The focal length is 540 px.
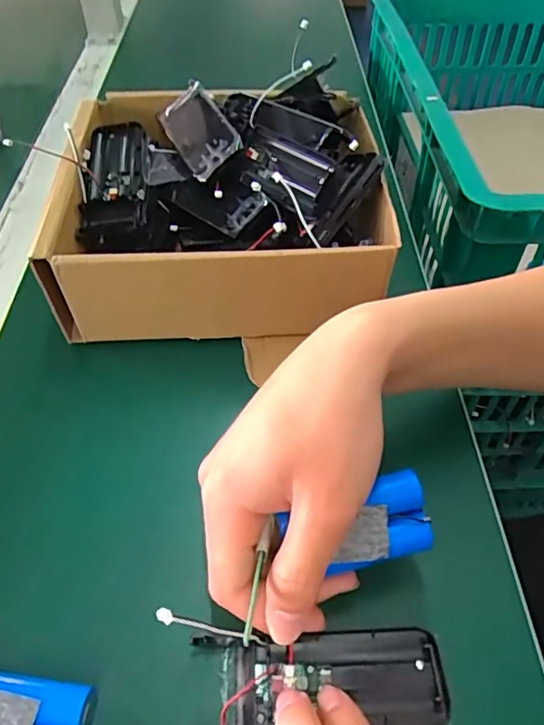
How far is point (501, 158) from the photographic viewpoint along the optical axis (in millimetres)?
784

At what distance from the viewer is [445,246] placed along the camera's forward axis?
1.438ft

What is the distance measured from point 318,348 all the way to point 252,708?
0.150m

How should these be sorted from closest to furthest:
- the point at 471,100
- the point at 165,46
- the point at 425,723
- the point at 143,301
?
the point at 425,723
the point at 143,301
the point at 471,100
the point at 165,46

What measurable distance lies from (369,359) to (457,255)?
0.734 ft

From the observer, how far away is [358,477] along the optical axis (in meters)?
0.214

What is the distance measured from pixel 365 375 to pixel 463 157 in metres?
0.246

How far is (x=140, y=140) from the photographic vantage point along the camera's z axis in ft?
1.286

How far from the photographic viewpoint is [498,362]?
277 millimetres

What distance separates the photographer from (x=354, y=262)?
307 millimetres

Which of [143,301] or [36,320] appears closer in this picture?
[143,301]

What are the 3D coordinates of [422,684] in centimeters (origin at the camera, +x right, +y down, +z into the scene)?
(6.3, 13.5, 22.6)

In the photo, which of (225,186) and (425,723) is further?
(225,186)

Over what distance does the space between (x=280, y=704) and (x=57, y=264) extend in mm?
240

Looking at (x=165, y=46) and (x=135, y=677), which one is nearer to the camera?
(x=135, y=677)

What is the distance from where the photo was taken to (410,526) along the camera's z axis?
0.237 meters

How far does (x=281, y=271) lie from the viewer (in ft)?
1.019

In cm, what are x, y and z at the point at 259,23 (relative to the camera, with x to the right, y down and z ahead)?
(-2.0, -56.4, 89.9)

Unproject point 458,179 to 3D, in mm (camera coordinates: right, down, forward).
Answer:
(128, -125, 371)

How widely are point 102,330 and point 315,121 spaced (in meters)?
0.205

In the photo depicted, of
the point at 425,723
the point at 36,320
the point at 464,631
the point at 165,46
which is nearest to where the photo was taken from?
the point at 425,723

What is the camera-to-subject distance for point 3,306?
1.201 feet

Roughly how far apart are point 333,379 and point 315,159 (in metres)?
0.190
